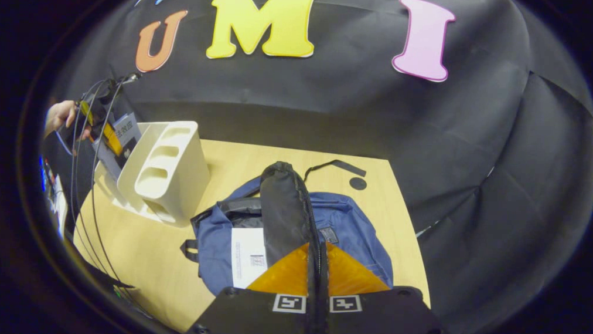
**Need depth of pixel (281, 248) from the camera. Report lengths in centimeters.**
~15.1 centimeters.

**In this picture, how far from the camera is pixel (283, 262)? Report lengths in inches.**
~4.3 inches.

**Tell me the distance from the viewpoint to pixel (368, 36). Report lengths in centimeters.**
~38.0 centimeters.

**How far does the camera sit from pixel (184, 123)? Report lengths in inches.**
~18.3 inches.

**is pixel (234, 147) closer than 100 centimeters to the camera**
Yes.

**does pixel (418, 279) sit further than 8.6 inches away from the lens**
Yes.

